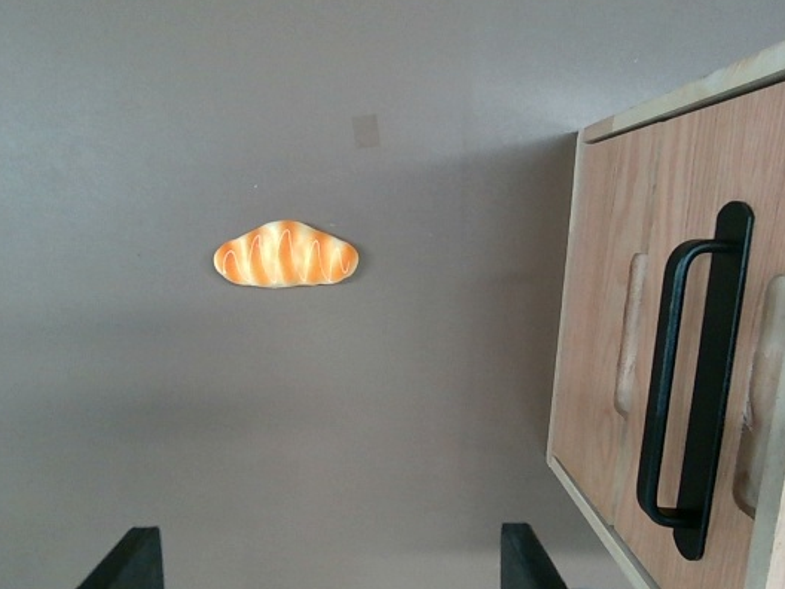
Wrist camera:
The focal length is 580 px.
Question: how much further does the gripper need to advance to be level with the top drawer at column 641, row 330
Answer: 247 millimeters.

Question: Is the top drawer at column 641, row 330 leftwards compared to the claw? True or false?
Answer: False.

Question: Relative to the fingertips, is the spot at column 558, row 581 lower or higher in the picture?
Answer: Lower.

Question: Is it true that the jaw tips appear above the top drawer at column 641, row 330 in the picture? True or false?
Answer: False.

